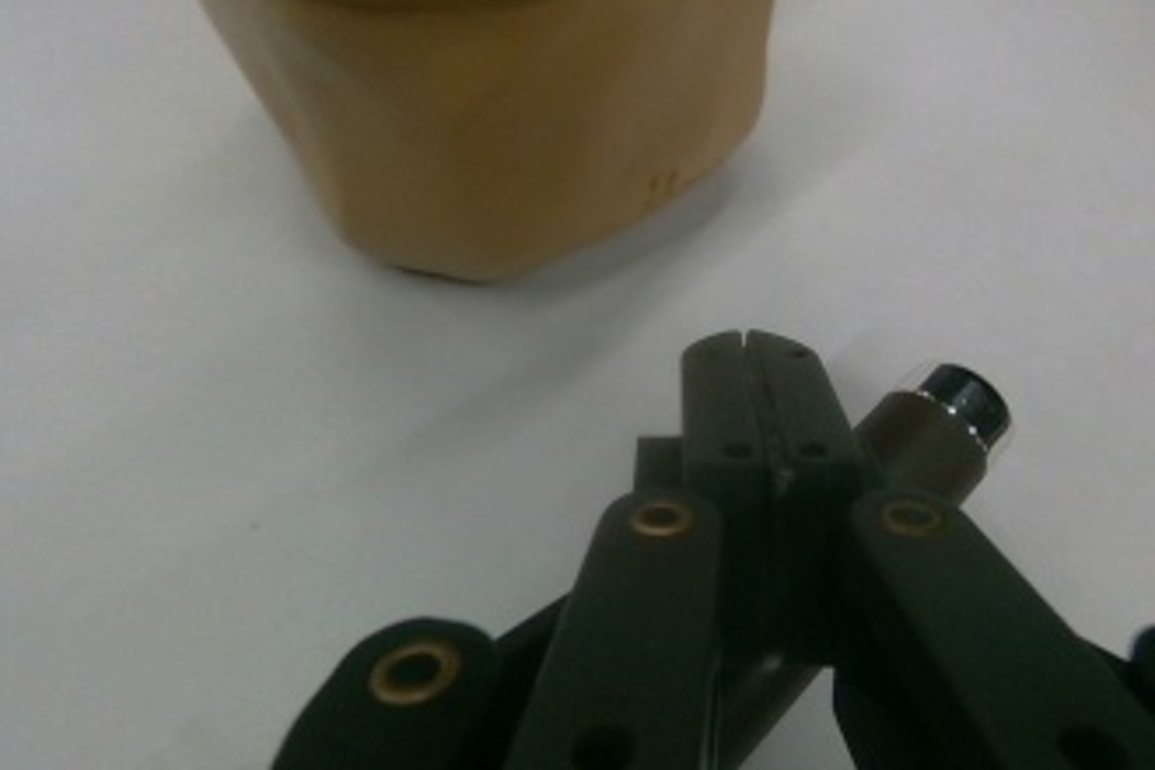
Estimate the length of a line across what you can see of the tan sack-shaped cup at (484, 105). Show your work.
True span ≈ 7.1 cm
Endpoints: (267, 105), (757, 105)
Span in pixels = 757 - 267 = 490 px
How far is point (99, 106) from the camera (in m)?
0.127
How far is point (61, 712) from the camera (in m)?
0.091
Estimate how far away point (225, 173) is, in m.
0.126
